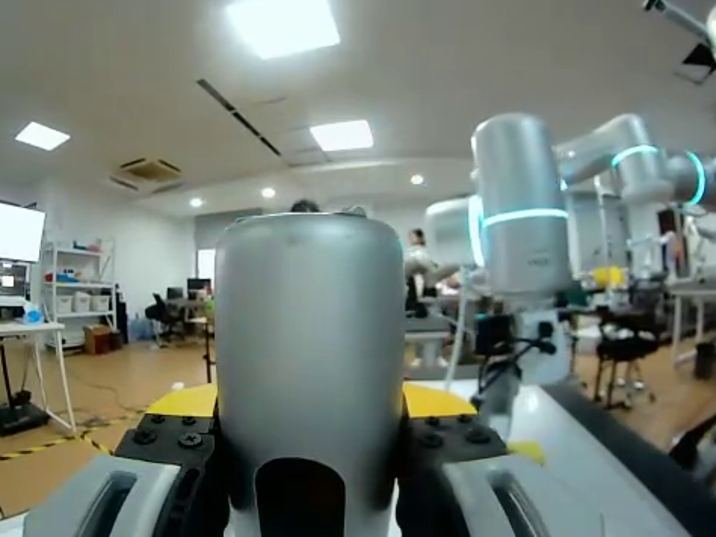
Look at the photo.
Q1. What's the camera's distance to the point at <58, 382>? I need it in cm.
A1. Approximately 188.5 cm

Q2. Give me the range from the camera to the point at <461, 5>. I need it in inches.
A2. Approximately 57.4 in

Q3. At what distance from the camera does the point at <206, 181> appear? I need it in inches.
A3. Approximately 166.6 in

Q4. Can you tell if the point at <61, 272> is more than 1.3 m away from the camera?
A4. Yes

